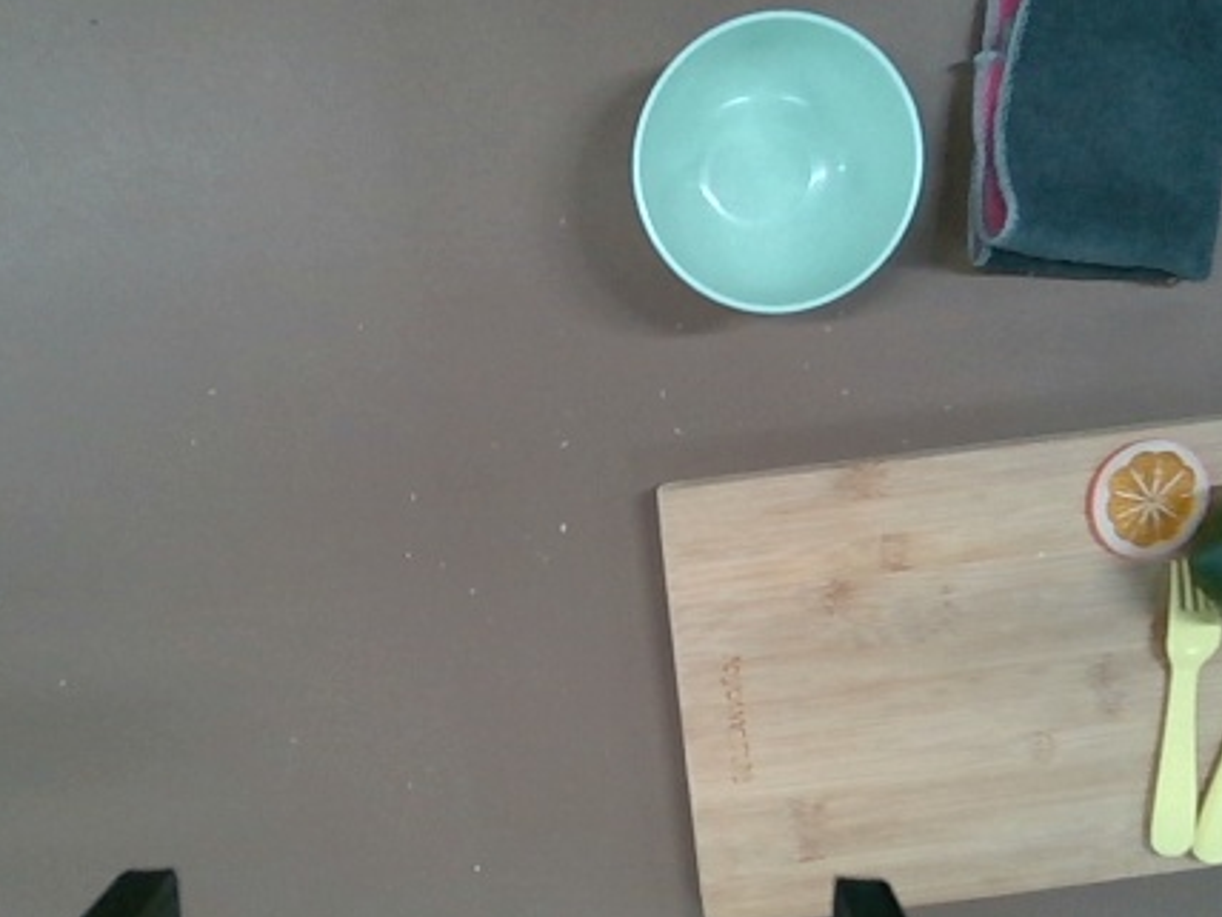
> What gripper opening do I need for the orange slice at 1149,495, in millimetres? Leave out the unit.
55
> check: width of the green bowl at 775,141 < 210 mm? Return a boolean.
True
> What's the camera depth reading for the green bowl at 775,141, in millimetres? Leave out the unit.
487
